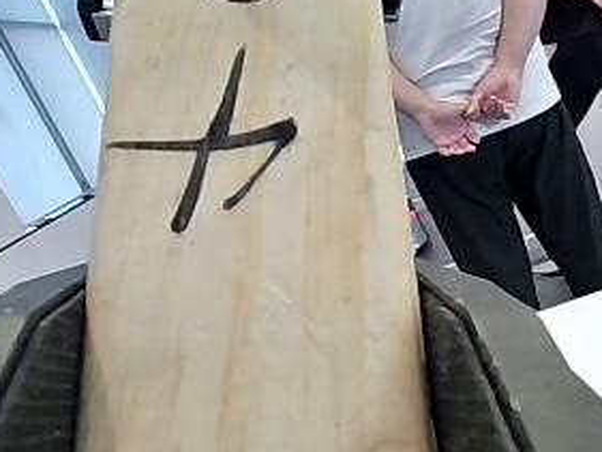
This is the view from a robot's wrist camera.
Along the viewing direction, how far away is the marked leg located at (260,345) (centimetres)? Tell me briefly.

I'd say 8.1 centimeters.

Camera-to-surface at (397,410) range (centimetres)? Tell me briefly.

It's 7.8 centimeters away.

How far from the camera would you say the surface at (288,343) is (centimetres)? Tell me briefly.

That's 8.1 centimeters.

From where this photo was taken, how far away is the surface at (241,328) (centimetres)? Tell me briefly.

Roughly 8.1 centimeters.

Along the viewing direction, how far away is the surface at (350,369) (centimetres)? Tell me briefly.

It's about 8.0 centimeters away.

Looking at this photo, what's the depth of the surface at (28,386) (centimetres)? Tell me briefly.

Its depth is about 6.7 centimeters.

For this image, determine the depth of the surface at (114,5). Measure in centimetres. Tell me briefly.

Roughly 10.0 centimeters.

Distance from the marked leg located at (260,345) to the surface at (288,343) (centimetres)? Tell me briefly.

Close to 0.3 centimeters.

